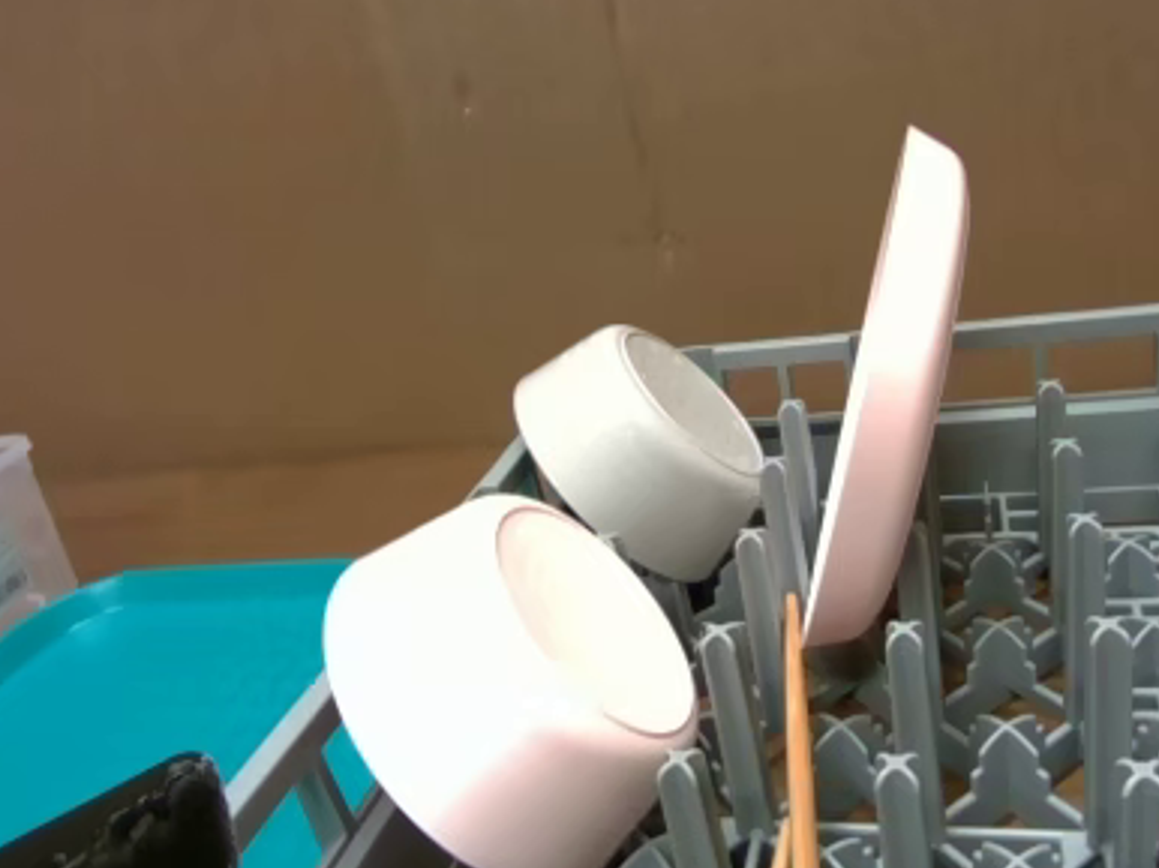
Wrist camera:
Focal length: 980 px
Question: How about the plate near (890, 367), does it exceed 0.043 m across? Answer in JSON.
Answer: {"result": false}

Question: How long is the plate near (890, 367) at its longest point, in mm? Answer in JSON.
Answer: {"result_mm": 155}

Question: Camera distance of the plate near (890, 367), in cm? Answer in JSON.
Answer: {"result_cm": 27.2}

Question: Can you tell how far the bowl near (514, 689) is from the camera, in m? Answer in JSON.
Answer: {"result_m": 0.245}

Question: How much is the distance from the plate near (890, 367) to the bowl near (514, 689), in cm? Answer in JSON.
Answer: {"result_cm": 13.3}

